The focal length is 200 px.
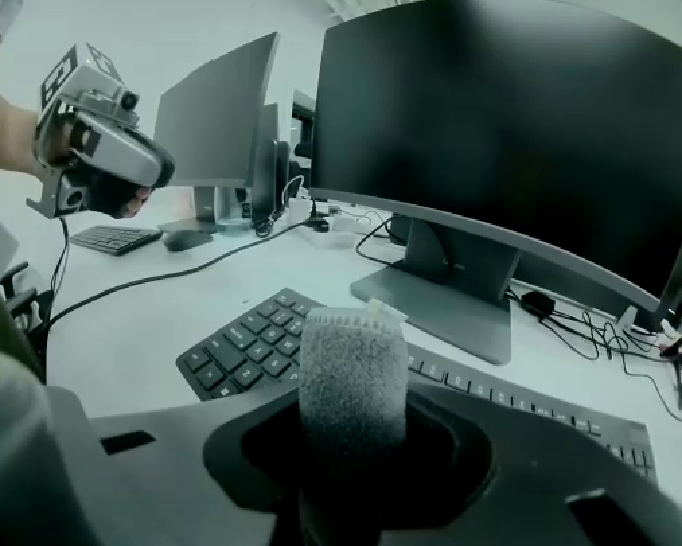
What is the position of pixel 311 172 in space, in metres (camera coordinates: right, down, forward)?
(-0.055, -0.184, 0.352)

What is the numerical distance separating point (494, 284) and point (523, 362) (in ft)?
0.406

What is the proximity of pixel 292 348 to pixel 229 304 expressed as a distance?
0.405 ft

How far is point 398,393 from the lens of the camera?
0.064 m

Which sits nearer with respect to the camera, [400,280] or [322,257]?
[400,280]

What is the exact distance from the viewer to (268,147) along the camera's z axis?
0.552 metres

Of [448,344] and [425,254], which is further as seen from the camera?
[425,254]

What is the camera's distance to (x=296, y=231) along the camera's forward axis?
1.688 feet

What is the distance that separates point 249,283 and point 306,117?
2.868 m

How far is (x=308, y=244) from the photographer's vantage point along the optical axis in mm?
450

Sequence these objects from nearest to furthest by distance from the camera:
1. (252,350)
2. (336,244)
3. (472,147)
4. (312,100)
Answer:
(252,350) < (472,147) < (336,244) < (312,100)

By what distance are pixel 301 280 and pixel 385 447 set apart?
255 mm

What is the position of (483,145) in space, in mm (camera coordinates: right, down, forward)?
(156, -142, 176)

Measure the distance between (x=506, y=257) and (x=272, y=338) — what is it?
307 millimetres

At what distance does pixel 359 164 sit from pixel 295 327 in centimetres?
24.8

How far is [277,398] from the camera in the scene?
0.076 m

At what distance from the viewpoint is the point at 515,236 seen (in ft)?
0.591

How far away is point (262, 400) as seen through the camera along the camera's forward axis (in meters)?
0.074

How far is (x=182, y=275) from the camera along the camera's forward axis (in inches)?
10.66

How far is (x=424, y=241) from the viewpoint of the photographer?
310mm

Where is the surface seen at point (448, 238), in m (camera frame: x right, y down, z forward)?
(0.163, -0.053, 0.284)

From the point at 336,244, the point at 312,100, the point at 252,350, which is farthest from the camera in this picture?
the point at 312,100

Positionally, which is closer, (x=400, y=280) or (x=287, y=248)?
(x=400, y=280)
